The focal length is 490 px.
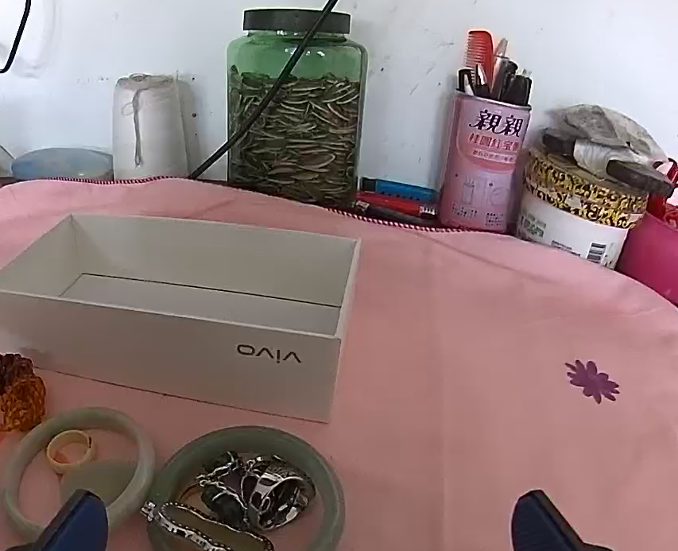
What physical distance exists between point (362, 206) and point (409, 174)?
68mm

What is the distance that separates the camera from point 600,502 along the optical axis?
0.576 feet

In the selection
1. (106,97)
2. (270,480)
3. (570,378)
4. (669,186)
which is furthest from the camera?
(106,97)

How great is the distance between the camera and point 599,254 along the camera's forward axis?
35.1 centimetres

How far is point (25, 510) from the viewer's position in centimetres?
14.7

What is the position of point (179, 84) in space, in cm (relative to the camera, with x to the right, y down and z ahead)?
(-15.4, -19.6, 44.6)

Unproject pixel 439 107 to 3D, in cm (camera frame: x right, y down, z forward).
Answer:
(9.1, -15.4, 41.9)

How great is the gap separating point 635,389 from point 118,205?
385mm

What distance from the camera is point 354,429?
20.6 centimetres

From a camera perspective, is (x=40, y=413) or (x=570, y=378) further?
(x=570, y=378)

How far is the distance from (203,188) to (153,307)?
0.115 m

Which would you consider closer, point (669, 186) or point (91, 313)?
point (91, 313)

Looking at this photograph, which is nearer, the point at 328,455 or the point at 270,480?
the point at 270,480

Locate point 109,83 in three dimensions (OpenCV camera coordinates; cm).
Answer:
(-23.7, -21.5, 45.4)

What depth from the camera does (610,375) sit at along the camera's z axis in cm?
25.4

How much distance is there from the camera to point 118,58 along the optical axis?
1.443ft

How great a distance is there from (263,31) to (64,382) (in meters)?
0.284

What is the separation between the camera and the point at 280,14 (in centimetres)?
32.6

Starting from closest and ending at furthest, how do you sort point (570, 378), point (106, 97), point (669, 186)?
point (570, 378)
point (669, 186)
point (106, 97)

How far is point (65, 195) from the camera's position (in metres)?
0.373

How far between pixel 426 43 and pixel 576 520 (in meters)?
0.380

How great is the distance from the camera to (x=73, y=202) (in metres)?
0.370

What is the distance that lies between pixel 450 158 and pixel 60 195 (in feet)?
1.083
